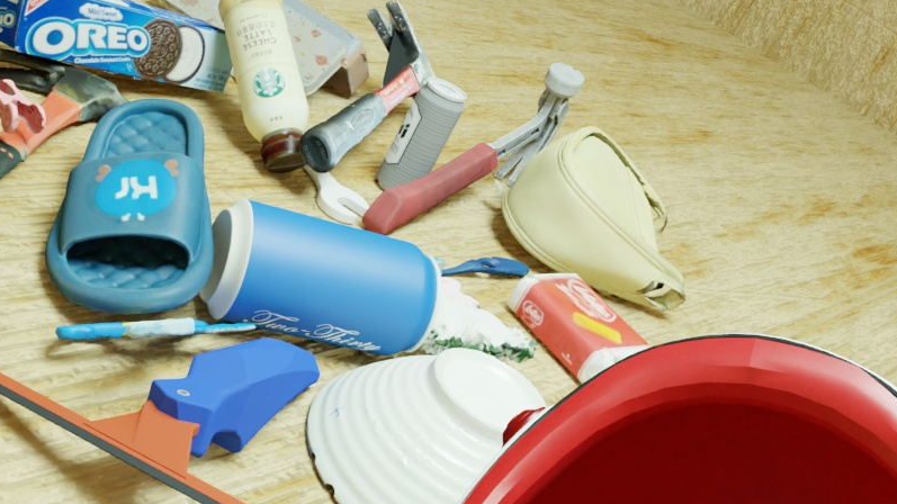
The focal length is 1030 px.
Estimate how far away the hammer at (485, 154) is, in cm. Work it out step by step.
Edges: (376, 232), (584, 78)
True span across the view: about 24.0 cm
Span in pixels = sqrt((584 - 376)^2 + (232 - 78)^2) = 259 px
Depth = focal length * true span / span in pixels = 1030 * 24.0 / 259 = 95.4 cm
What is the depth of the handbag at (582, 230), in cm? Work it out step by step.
Edges: (540, 150), (668, 310)
True span across the view: about 19.8 cm
Span in pixels = sqrt((668 - 540)^2 + (310 - 150)^2) = 205 px
Depth = focal length * true span / span in pixels = 1030 * 19.8 / 205 = 99.5 cm
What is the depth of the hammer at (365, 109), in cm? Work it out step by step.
Edges: (400, 4), (313, 170)
True span across the view: about 17.5 cm
Span in pixels = sqrt((400 - 313)^2 + (170 - 4)^2) = 187 px
Depth = focal length * true span / span in pixels = 1030 * 17.5 / 187 = 96.4 cm
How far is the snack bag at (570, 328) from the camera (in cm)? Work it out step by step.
Edges: (527, 276), (613, 364)
True span across the view: about 9.9 cm
Span in pixels = sqrt((613 - 527)^2 + (364 - 276)^2) = 123 px
Depth = focal length * true span / span in pixels = 1030 * 9.9 / 123 = 82.9 cm
